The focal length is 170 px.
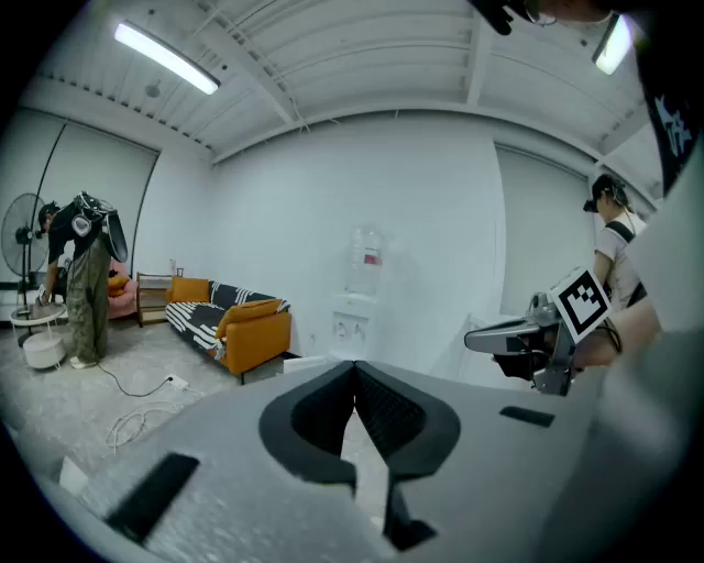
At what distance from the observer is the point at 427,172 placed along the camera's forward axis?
3.990 feet

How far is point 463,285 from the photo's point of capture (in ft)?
3.77

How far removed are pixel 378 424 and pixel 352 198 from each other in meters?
1.58

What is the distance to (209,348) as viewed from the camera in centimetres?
100.3

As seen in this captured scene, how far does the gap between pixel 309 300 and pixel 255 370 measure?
845 millimetres

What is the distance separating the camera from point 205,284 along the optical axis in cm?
190.3

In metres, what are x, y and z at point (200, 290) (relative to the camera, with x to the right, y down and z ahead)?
(-2.071, 0.146, 1.806)

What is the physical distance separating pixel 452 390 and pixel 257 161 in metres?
2.83

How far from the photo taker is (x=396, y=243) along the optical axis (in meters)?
1.30

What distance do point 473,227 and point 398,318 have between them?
95.9 centimetres

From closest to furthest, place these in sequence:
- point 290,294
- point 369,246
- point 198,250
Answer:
point 369,246 → point 290,294 → point 198,250

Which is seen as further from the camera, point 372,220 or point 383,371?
point 372,220

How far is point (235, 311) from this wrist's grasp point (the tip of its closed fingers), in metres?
1.21

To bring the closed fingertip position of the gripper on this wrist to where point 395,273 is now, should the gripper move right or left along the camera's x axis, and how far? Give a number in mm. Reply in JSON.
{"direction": "right", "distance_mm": 339}

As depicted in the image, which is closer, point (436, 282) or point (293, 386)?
point (293, 386)

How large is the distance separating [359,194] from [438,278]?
39.30 inches

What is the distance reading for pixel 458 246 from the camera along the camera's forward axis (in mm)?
1161

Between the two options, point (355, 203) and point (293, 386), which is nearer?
point (293, 386)

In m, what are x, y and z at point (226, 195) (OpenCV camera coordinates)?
(-1.926, -1.303, 2.013)

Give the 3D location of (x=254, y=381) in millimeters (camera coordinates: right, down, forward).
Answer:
(-823, 853, 1157)

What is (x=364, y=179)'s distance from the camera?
1.39 metres

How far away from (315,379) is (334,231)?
4.835ft

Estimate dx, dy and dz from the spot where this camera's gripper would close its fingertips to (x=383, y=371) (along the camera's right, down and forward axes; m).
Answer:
(0.011, 0.002, -0.018)

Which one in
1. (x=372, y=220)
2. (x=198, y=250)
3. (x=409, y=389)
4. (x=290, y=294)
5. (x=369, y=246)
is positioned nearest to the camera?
(x=409, y=389)

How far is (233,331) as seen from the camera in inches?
37.95

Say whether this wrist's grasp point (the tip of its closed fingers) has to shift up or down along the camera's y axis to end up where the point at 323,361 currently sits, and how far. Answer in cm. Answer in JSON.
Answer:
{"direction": "down", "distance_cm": 51.3}

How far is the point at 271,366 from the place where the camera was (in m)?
1.43
